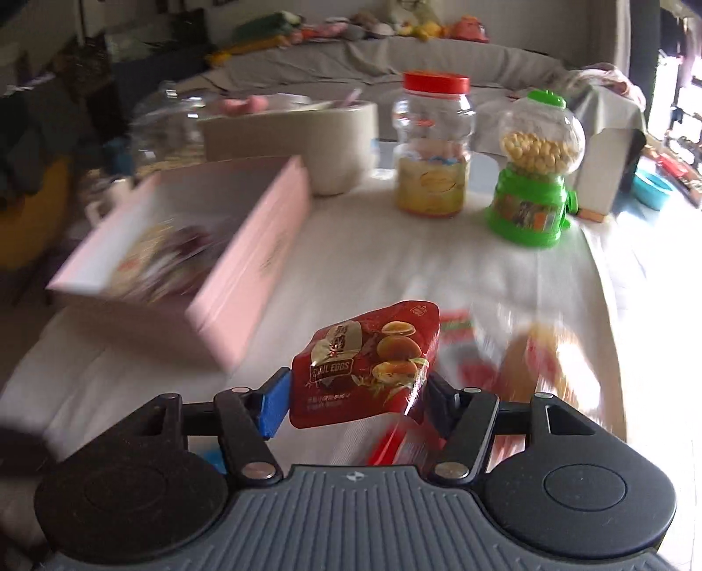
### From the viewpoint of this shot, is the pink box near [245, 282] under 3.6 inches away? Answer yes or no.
no

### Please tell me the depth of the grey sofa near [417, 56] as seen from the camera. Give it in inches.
about 58.6 inches

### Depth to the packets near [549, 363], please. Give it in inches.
about 6.4 inches

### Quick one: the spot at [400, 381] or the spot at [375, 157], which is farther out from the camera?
the spot at [375, 157]

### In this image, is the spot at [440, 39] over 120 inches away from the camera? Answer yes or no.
no

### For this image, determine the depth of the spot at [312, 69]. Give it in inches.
about 66.6 inches

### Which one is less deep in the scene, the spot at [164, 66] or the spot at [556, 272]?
the spot at [556, 272]

